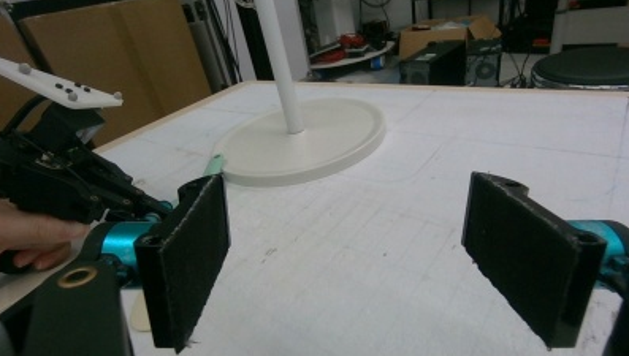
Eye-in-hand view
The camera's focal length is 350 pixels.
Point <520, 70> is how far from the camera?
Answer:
I'd estimate 223 centimeters.
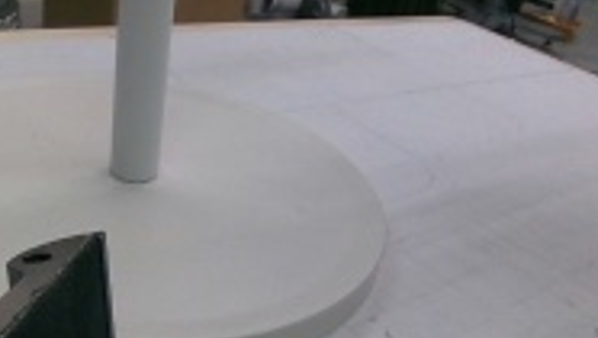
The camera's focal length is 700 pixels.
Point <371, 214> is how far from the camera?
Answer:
I'd estimate 29 centimeters.
